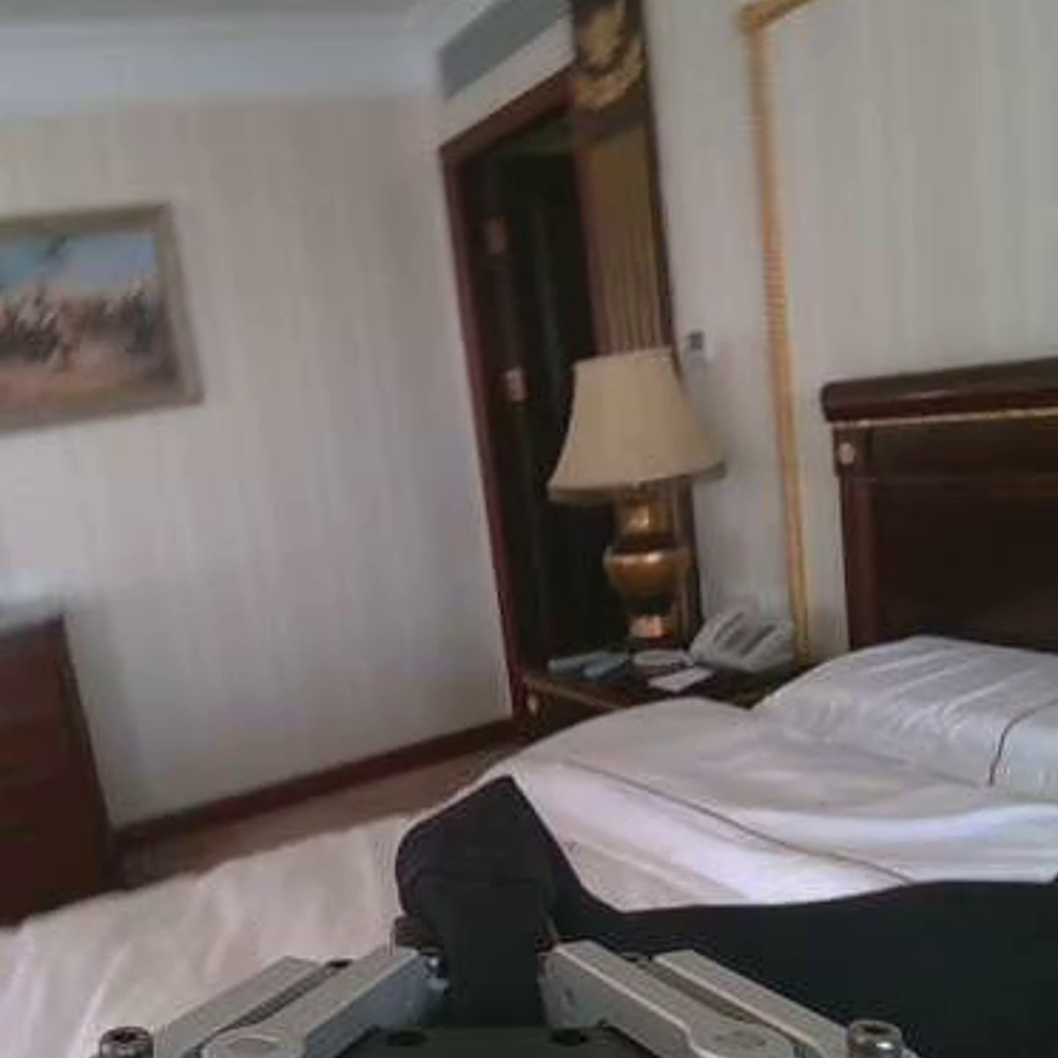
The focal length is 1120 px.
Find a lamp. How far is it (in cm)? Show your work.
Position in the image: (641, 439)
Edges: (611, 584), (664, 351)
Span in pixels = √((664 - 611)² + (584 - 351)²) = 239 px
Physical span ≈ 56.6 cm
Distance from the camera = focal length × physical span / span in pixels = 1120 × 56.6 / 239 = 265.2 cm
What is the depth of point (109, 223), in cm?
332.3
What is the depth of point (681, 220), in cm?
271.1
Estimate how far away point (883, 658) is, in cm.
210.8
